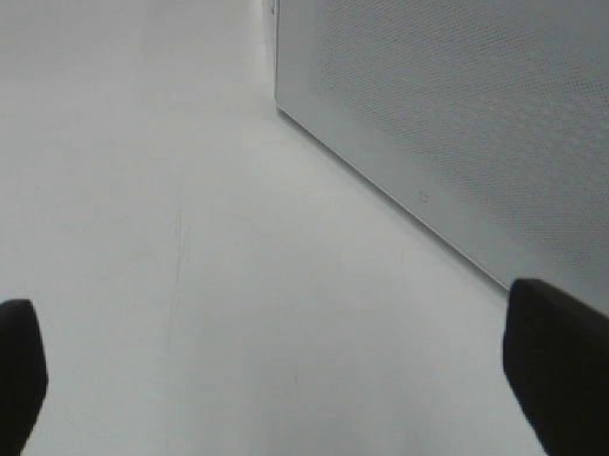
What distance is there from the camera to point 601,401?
9.5cm

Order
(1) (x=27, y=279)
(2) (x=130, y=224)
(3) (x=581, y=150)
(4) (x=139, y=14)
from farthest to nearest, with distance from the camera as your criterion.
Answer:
(4) (x=139, y=14)
(2) (x=130, y=224)
(1) (x=27, y=279)
(3) (x=581, y=150)

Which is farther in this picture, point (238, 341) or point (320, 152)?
point (320, 152)

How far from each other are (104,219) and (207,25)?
290mm

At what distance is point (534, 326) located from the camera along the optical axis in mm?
113

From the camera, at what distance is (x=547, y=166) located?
351mm

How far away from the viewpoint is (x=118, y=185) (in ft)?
1.621

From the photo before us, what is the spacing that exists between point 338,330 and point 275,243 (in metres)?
0.088

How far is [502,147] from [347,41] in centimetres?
13.9

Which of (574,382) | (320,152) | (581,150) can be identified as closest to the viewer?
(574,382)

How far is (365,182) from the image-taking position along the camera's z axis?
506mm

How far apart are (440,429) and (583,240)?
0.474 ft

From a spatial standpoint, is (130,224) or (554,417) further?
(130,224)

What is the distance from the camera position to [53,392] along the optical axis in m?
0.382

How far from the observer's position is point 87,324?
41.2cm

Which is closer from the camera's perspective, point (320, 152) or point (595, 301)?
point (595, 301)

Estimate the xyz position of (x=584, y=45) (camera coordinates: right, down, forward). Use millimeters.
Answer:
(140, -92, 296)

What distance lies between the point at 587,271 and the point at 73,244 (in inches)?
14.32

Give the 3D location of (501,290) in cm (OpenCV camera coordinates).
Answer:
(14.5, 4.6, 44.5)

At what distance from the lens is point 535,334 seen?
0.113m

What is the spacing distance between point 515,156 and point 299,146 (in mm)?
216

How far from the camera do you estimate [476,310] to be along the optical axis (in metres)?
0.433

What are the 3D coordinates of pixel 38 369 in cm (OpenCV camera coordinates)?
(-5.4, 2.9, 11.9)
